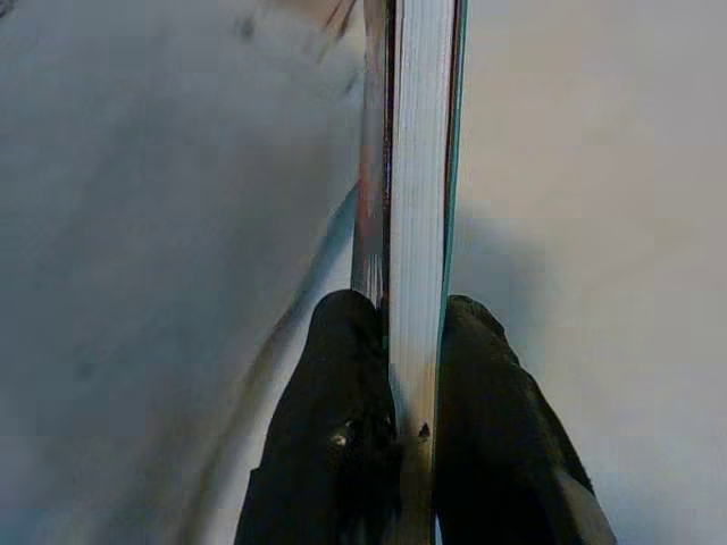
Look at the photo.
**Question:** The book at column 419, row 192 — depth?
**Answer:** about 7.5 centimeters

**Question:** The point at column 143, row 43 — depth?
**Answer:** about 27.7 centimeters

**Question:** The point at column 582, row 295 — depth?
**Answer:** about 26.0 centimeters

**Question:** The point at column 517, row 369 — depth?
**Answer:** about 6.9 centimeters

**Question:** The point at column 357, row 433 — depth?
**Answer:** about 6.0 centimeters

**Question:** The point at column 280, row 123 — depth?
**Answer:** about 29.3 centimeters

